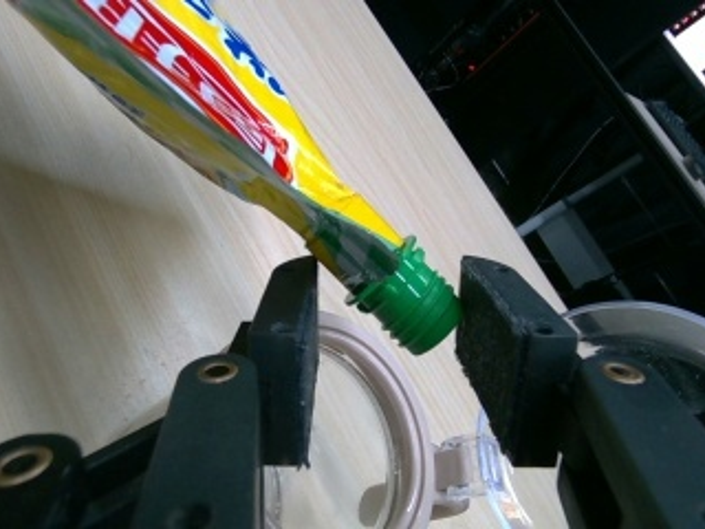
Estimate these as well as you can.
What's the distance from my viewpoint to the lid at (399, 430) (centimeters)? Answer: around 16.1 centimeters
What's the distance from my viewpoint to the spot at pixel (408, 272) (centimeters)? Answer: around 10.9 centimeters
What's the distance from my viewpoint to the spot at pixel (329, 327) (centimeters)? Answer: around 15.7 centimeters
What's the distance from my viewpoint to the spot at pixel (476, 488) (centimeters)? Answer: around 15.1 centimeters
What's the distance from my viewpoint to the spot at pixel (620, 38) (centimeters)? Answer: around 148.2 centimeters
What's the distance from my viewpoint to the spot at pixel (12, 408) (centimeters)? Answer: around 16.8 centimeters
